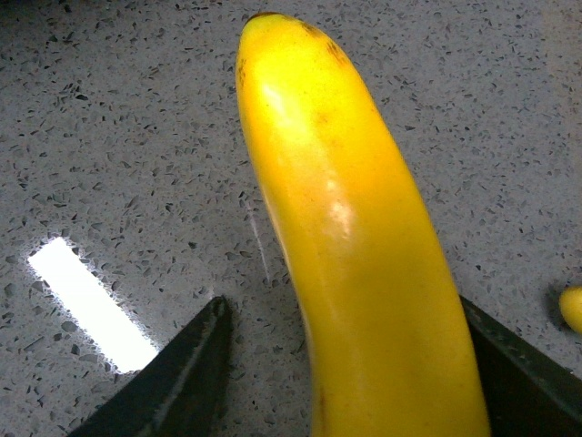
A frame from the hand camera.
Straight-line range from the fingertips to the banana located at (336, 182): 3.9 centimetres.
